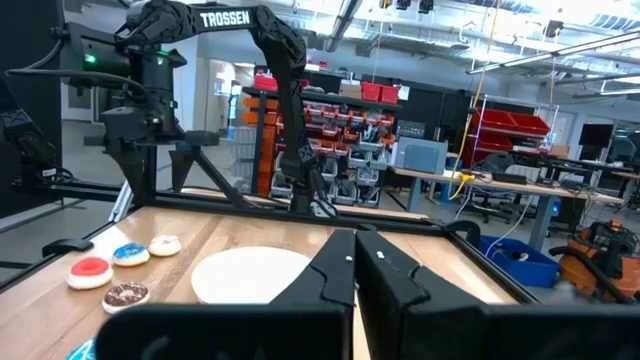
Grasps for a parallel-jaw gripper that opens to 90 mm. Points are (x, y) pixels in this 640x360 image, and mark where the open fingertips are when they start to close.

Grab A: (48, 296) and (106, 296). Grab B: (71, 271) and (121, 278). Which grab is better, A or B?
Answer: B

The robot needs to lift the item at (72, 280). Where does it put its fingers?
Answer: [[56, 284], [121, 273]]

